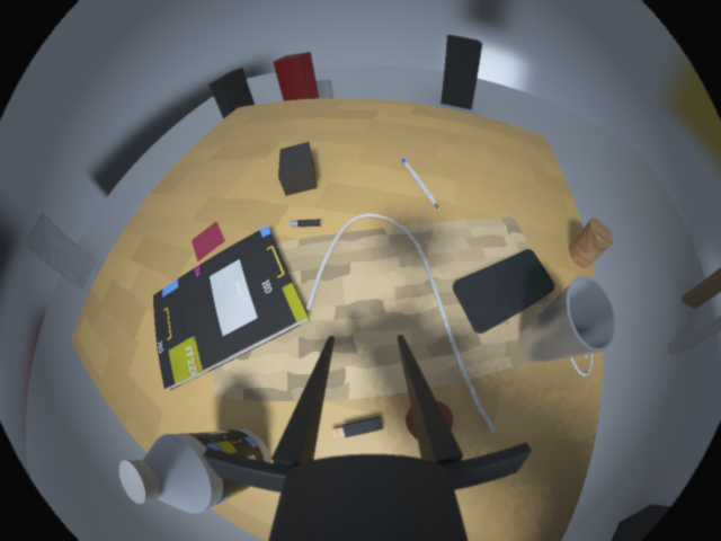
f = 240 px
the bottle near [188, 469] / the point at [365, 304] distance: 23 cm
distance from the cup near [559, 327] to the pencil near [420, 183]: 28 cm
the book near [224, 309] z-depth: 27 cm
